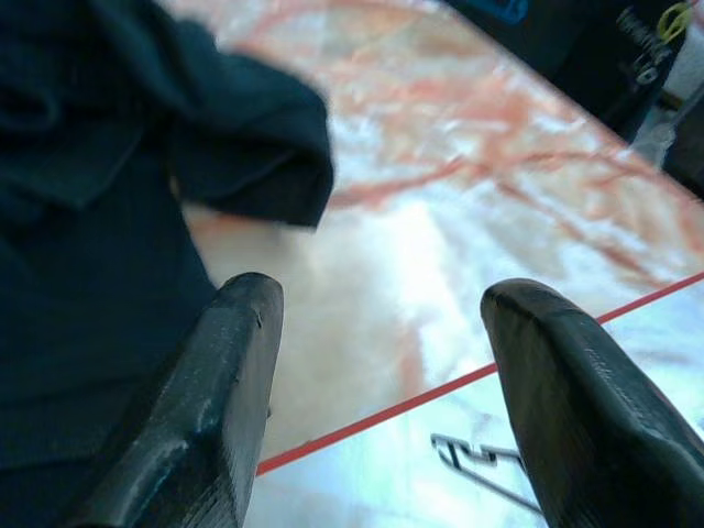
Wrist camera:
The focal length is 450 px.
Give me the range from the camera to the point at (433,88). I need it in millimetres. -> about 359 mm
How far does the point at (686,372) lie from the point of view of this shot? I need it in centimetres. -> about 21.8 cm
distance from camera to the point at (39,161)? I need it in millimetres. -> about 200 mm
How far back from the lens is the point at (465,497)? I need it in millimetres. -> about 158 mm
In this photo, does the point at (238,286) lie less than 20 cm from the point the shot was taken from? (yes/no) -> yes
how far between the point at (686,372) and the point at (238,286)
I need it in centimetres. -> about 23.2 cm
